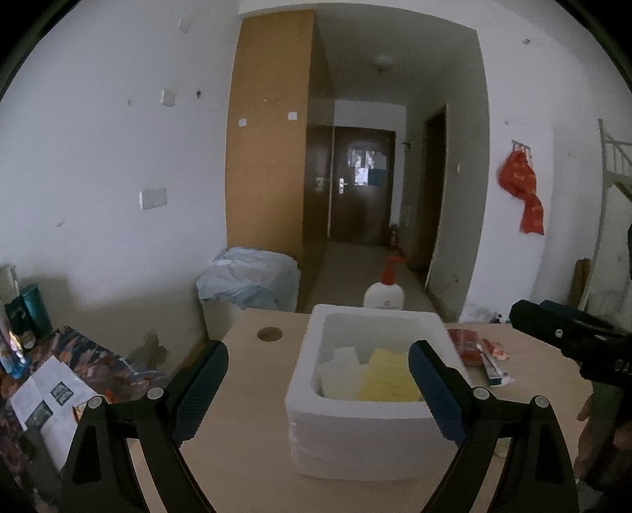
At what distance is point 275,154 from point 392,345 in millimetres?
1525

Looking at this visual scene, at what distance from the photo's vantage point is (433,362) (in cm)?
9.0

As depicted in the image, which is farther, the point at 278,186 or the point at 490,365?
the point at 278,186

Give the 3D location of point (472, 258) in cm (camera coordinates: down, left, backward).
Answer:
(-11.7, -113.9, -151.6)

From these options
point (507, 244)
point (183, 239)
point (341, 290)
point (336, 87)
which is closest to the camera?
point (183, 239)

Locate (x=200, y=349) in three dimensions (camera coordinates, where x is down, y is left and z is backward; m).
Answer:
(0.502, 0.778, -1.435)

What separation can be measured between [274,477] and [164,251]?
1156mm

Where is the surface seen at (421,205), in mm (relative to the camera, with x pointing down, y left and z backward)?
(-860, -1293, -2721)

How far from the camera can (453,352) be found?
233 mm

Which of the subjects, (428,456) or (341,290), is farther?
(341,290)

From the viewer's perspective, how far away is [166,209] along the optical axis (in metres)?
1.024

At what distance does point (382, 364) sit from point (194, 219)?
4.537ft

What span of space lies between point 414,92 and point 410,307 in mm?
2893

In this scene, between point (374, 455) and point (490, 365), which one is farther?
point (490, 365)

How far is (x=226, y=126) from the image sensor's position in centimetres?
141.4

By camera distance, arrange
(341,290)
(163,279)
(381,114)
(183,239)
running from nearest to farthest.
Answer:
(163,279), (183,239), (341,290), (381,114)

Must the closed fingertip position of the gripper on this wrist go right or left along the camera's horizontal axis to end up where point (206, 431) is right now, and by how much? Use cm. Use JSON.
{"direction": "left", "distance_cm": 16.2}

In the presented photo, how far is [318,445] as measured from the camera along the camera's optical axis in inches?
7.37

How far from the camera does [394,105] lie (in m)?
3.176

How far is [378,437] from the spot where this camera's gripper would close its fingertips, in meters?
0.126

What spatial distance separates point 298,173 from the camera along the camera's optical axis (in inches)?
59.76

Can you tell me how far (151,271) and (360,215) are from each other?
11.463 ft

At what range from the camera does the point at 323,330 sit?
282 millimetres

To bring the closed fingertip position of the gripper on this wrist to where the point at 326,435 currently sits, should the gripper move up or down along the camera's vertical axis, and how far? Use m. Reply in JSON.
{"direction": "down", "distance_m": 0.104}

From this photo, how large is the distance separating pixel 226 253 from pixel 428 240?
2.056 metres

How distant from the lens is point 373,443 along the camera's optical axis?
0.177 m

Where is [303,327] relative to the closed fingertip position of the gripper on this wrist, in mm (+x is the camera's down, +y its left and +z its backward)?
(90, 32, -429)
